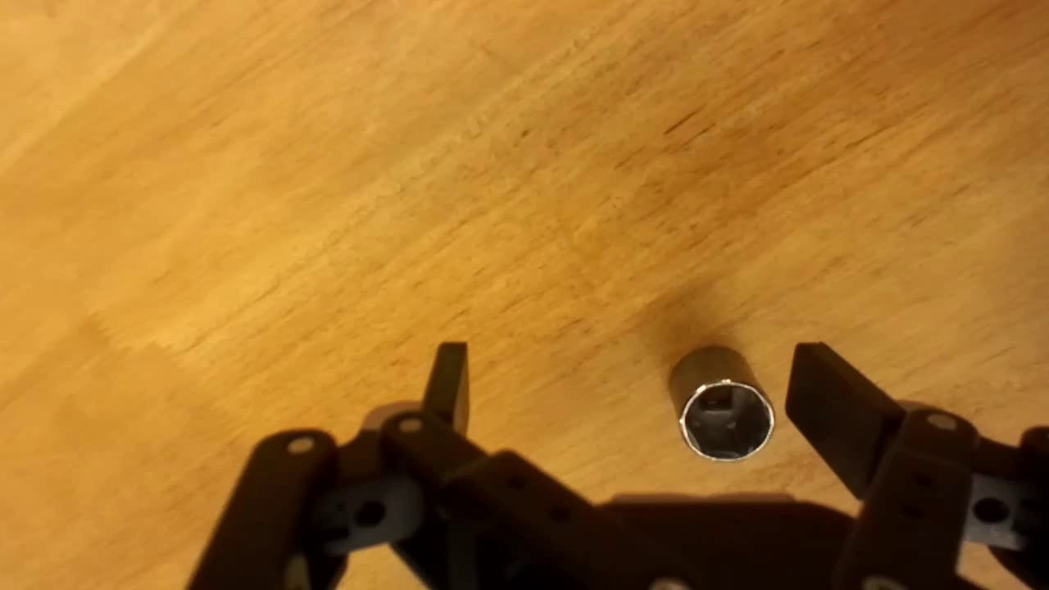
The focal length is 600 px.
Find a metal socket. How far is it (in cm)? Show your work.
Location: (726, 416)
Endpoints: (688, 354), (747, 457)
Size in pixels = sqrt((747 - 688)**2 + (457 - 354)**2) = 119 px
Real size ~ 3.7 cm
Depth = focal length * real size / size in pixels = 600 * 3.7 / 119 = 18.7 cm
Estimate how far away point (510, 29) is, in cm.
18.3
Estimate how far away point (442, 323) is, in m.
0.212
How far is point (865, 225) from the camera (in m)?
0.184
